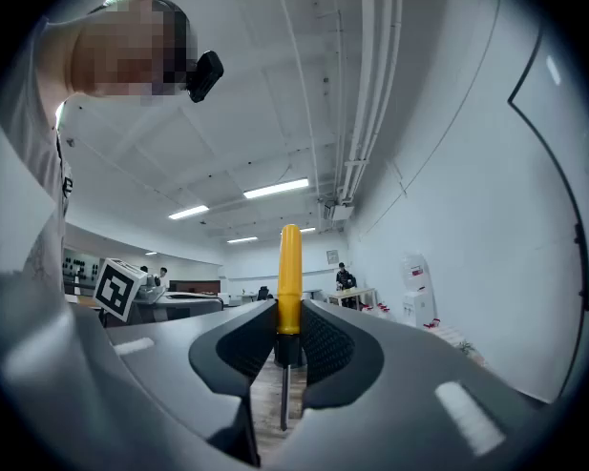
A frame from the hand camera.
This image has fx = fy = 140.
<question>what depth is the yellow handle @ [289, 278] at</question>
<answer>0.116 metres.</answer>
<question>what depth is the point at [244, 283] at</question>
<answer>5.588 metres.</answer>
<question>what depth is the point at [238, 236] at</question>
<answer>5.604 metres.</answer>
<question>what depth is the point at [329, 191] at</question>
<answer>3.467 metres.</answer>
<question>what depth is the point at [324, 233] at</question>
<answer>5.796 metres.</answer>
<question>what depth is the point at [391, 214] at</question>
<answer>2.032 metres.</answer>
